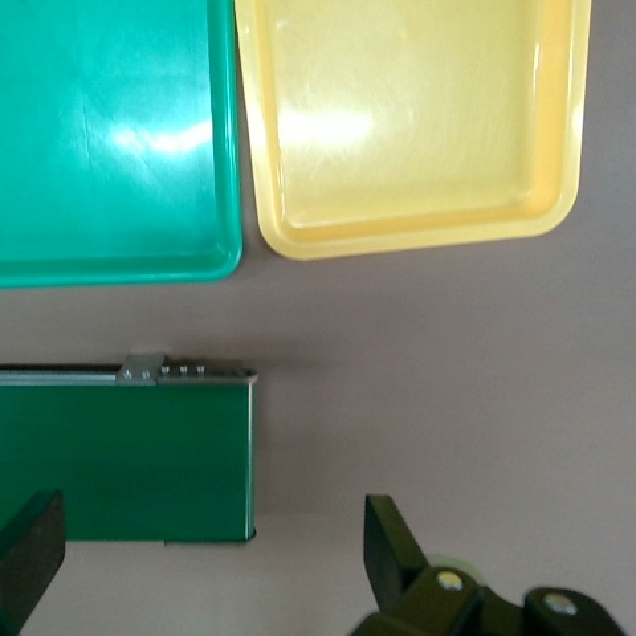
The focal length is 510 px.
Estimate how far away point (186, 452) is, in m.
0.43
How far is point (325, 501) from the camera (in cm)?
52.5
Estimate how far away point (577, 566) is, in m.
0.55
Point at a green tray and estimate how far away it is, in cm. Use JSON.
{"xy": [77, 118], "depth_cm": 42.5}
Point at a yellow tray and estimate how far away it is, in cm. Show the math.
Pixel: (415, 122)
Endpoints: (249, 129), (581, 129)
Apparent span = 581 - 249 = 332 px
Real span ≈ 26.4 cm
Distance from the camera = focal length × real span / apparent span = 510 × 26.4 / 332 = 40.6 cm
